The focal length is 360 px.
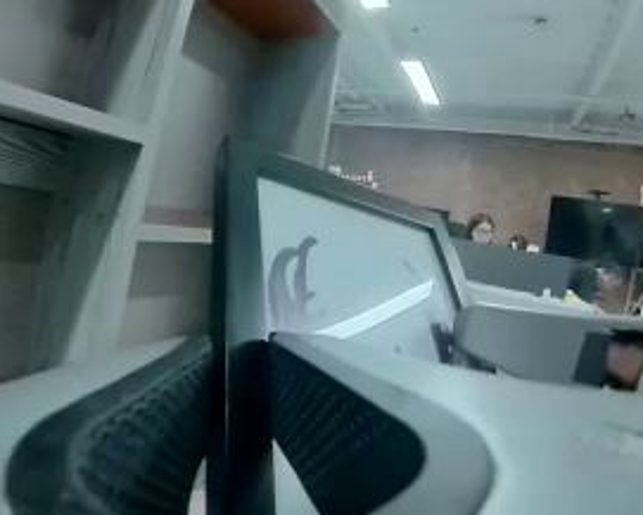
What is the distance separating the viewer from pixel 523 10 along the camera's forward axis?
94.43 inches

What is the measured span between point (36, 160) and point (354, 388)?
298 millimetres

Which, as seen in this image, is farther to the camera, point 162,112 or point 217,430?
point 162,112

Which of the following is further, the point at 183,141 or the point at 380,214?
the point at 183,141

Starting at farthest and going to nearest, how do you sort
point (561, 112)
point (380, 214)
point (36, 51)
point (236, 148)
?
point (561, 112)
point (36, 51)
point (380, 214)
point (236, 148)

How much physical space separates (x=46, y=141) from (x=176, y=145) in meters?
0.163

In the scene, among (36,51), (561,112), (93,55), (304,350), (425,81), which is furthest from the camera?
(561,112)

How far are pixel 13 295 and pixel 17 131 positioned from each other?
15.2 cm

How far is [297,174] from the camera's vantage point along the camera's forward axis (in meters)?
0.147

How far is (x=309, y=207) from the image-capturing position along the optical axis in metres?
0.147

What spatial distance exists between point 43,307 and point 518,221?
5.208 meters

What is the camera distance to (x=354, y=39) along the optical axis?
3.238 m

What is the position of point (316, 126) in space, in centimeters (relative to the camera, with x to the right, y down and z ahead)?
(-0.2, -15.9, 42.5)

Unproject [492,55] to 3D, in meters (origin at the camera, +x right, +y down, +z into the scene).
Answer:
(1.834, -1.913, 3.228)

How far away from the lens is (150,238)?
0.748 ft

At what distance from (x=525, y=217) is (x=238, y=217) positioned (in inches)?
205.73

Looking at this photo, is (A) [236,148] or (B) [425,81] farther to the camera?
(B) [425,81]

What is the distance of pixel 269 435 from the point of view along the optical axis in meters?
0.117

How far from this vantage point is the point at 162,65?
0.638ft

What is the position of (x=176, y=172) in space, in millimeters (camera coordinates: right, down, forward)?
(-167, -96, 385)

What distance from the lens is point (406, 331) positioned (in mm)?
164

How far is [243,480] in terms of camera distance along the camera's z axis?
0.111 m

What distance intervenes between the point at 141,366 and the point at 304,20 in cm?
43.2
